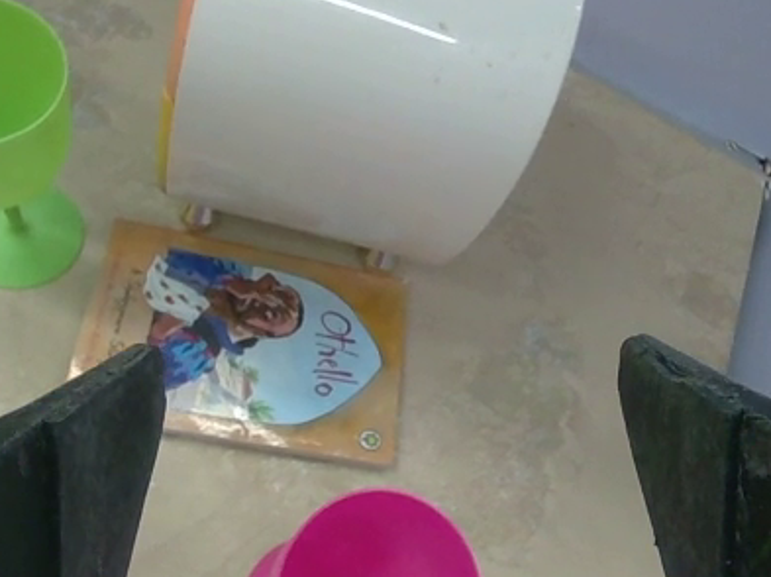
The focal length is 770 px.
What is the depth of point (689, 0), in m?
0.617
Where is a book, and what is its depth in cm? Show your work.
Pixel: (281, 346)
Edge pixels: (85, 314), (400, 377)
Apparent size = √((400 - 85)² + (377 - 314)²) = 321 px
Real size ≈ 19.9 cm
Distance from the camera = focal length × real size / apparent size = 770 × 19.9 / 321 = 47.7 cm
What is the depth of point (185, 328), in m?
0.475
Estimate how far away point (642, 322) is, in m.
0.582
